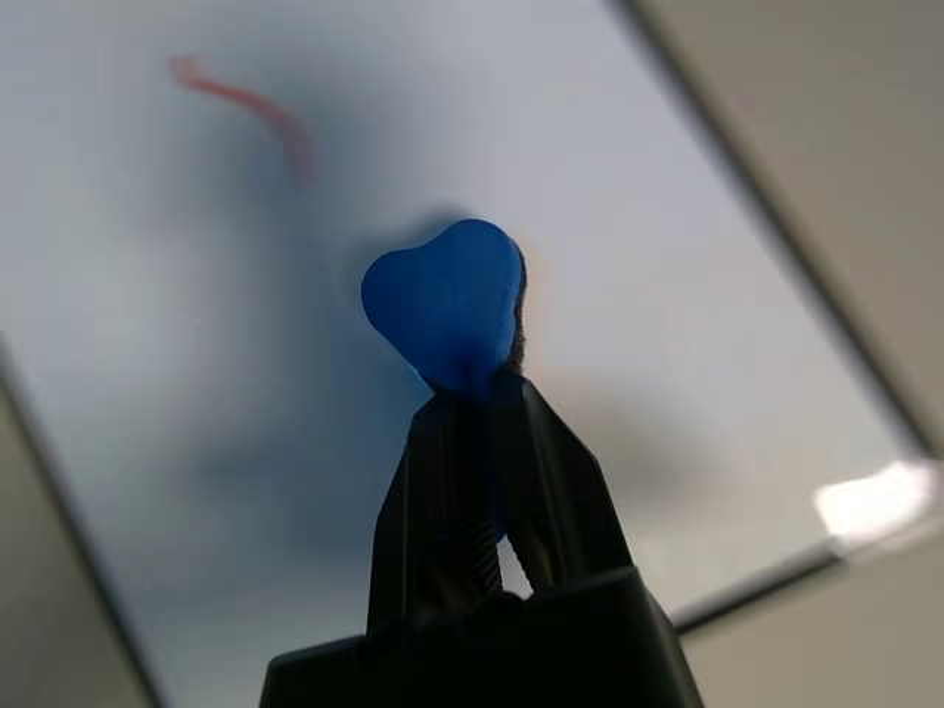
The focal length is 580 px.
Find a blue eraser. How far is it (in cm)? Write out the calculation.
Location: (450, 304)
Edge pixels: (401, 355), (518, 248)
Size in the image = √((518 - 401)² + (355 - 248)²) = 159 px
Real size ≈ 3.7 cm
Depth = focal length × real size / size in the image = 580 × 3.7 / 159 = 13.5 cm
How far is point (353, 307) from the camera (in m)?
0.175
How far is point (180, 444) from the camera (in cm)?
18.2
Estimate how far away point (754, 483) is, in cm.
17.1
